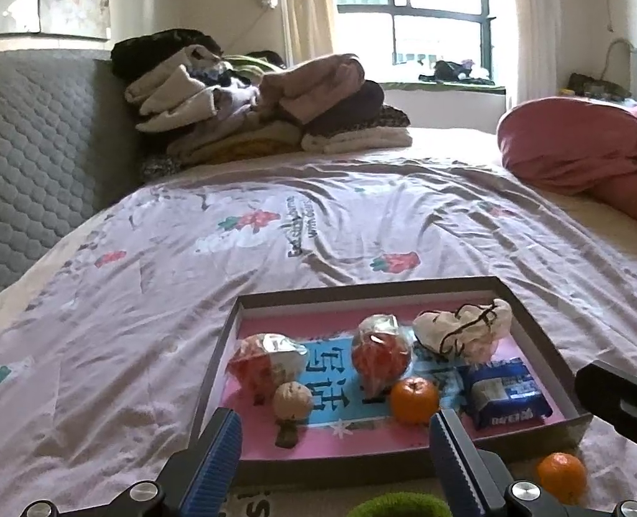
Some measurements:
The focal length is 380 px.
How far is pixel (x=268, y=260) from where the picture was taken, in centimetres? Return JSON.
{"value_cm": 55.1}
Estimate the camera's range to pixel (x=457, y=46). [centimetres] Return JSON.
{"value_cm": 307.5}
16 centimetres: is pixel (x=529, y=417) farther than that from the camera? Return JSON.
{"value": true}
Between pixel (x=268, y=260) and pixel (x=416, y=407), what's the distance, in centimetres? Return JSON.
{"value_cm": 34.3}
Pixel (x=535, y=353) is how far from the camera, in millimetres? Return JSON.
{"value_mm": 311}
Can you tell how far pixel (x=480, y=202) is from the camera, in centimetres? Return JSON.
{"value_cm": 66.9}
